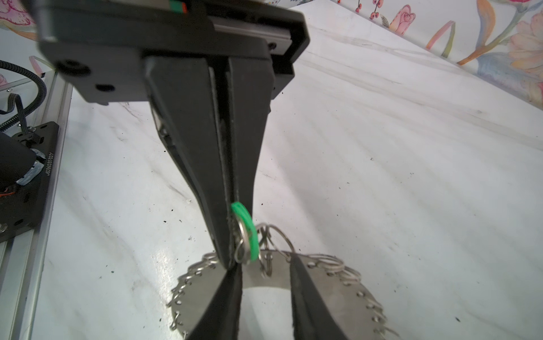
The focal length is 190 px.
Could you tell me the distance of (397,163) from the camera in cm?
25.9

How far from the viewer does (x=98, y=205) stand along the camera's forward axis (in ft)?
0.84

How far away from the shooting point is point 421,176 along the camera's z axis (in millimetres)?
247

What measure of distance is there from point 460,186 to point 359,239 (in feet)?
0.49

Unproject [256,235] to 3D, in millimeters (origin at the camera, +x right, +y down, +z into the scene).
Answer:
(-3, 26, 70)

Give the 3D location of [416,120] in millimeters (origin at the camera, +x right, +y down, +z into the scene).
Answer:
(240, -59, 298)

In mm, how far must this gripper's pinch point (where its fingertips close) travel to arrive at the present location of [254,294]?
124

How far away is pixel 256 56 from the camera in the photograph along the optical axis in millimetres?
76

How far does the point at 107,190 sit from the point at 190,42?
0.966 ft

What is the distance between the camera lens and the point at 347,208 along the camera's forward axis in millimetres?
232

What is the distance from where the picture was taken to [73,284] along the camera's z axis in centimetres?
20.9

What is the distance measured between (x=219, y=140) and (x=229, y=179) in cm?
1.6

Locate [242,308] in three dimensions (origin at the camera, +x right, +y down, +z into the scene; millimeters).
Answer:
(-21, 136, 186)

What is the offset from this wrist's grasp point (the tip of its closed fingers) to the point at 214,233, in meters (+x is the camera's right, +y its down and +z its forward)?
(-0.019, -0.022, -0.016)

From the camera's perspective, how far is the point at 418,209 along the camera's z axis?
0.23 m

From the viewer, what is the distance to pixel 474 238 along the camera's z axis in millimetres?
204

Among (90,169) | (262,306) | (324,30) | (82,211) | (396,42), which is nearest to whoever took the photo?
(262,306)

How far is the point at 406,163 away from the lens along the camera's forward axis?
0.26 m

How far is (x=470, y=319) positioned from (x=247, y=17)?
285 millimetres

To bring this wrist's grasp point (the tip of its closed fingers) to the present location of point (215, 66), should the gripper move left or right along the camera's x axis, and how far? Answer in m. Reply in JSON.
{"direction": "left", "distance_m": 0.018}

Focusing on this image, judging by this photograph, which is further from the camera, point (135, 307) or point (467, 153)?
point (467, 153)

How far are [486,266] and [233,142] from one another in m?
0.28

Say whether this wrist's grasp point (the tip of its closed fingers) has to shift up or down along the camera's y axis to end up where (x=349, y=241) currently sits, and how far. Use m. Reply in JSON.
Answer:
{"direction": "down", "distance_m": 0.034}

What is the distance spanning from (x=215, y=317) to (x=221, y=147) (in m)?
0.05

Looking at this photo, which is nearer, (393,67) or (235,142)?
(235,142)

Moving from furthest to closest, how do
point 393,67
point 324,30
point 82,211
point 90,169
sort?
point 324,30 > point 393,67 > point 90,169 > point 82,211

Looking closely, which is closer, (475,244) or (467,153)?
(475,244)
